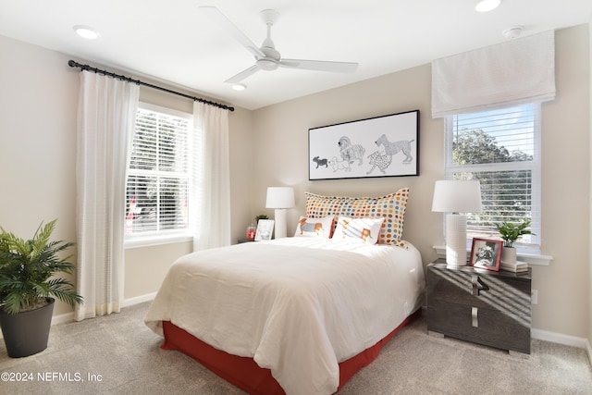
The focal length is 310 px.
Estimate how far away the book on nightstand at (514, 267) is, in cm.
237.1
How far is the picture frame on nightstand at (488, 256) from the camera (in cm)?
249.8
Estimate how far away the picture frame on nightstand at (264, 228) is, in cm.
411.7
